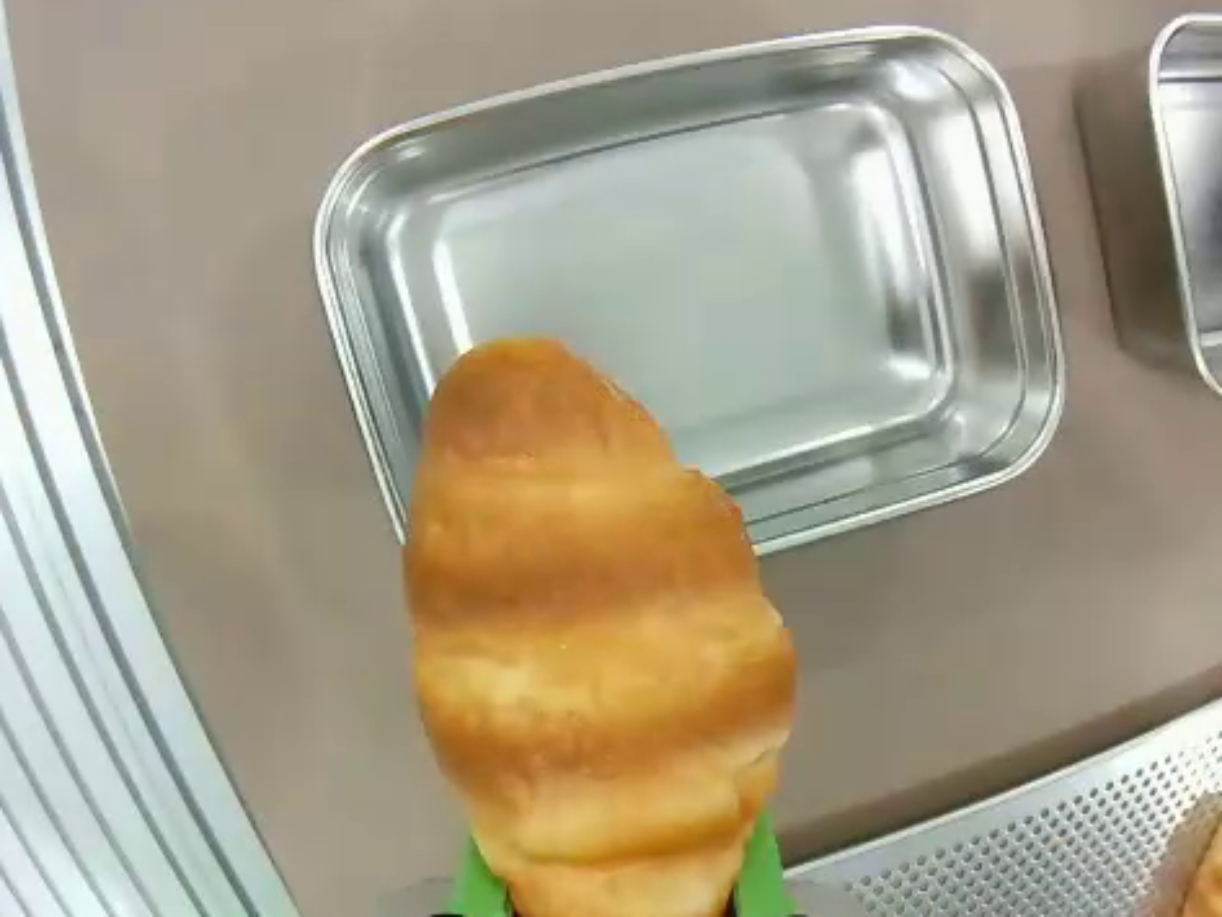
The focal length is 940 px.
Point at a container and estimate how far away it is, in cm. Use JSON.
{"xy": [825, 264], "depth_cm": 27.3}
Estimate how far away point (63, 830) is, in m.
0.447
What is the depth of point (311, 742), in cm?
30.3
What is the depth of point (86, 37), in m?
0.226
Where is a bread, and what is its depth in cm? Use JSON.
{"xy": [598, 703], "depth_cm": 10.3}
